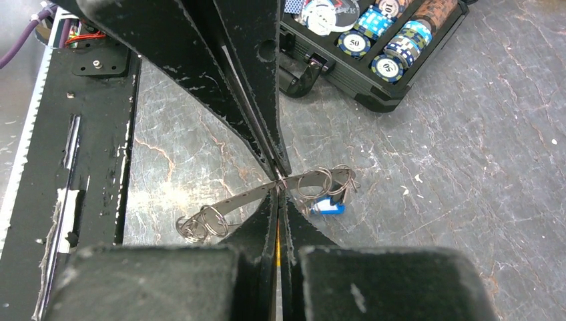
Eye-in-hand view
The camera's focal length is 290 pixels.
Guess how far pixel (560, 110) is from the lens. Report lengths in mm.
401 mm

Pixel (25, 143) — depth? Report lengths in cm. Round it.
35 cm

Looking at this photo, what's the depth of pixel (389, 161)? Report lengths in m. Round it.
0.36 m

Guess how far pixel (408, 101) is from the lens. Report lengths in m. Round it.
0.39 m

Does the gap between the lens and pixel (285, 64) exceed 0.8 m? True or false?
False

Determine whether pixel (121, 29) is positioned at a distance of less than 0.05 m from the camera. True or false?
False

